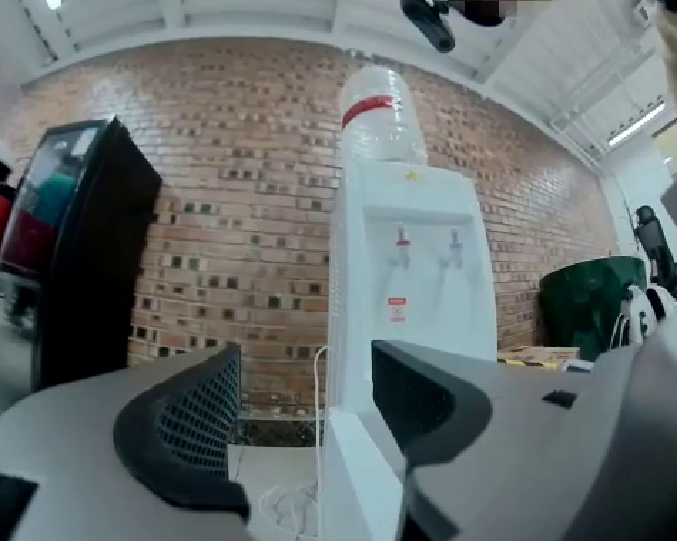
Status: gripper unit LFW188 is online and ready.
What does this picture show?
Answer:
A white water dispenser with a large clear bottle on top stands against a brick wall, seen between the gray and black jaws of a gripper, with a black cabinet to the left and a dark green container to the right.
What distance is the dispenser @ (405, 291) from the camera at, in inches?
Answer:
15.6 inches
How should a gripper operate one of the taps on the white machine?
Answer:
Gently, without tipping the machine.
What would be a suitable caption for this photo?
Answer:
A gripper faces a white water cooler by a brick wall.
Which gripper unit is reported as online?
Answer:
The unit reported as online is LFW188.
